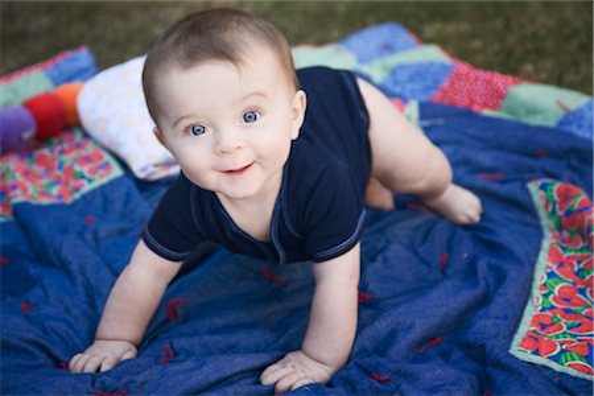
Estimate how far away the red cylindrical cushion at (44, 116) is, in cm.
246.7
